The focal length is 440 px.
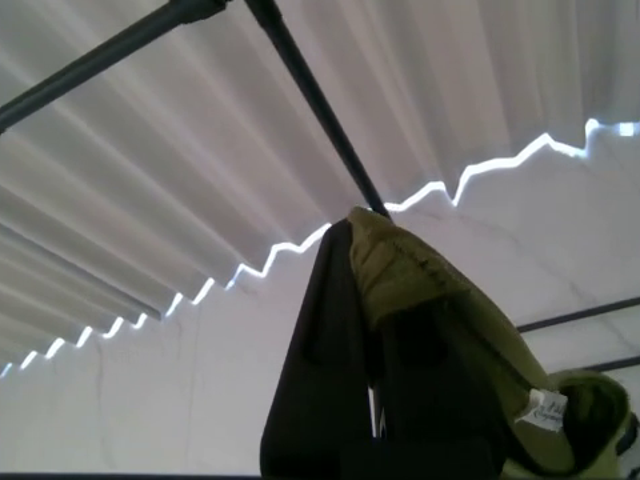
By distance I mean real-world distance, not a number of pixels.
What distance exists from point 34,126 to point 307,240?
94.9cm

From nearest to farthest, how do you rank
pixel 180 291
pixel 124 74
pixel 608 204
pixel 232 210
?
pixel 124 74 → pixel 608 204 → pixel 232 210 → pixel 180 291

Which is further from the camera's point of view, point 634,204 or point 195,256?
point 195,256

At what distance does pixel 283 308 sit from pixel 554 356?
0.89 meters

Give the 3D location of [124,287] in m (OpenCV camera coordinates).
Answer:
(-0.784, 0.191, 1.721)

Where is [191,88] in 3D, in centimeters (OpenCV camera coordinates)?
(-34.1, -40.3, 114.1)

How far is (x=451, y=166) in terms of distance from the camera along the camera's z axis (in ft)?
4.72

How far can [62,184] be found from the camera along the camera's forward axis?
4.299 ft

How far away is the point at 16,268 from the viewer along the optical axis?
1.57m

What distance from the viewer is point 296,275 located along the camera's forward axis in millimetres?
1639

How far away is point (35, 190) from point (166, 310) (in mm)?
745

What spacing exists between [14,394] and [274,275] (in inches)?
57.92

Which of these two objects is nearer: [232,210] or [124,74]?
[124,74]

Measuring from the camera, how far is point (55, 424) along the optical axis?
1.80 meters

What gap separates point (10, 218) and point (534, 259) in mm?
1644

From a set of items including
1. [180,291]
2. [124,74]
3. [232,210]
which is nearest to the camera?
[124,74]

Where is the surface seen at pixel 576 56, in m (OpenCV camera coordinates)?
(0.684, -0.489, 1.136)

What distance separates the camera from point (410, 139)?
4.454 feet

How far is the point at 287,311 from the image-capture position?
5.144ft

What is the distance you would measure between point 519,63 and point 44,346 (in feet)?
7.47

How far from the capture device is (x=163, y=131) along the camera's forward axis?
48.76 inches

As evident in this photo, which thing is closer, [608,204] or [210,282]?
[608,204]

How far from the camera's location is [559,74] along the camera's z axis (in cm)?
118.9
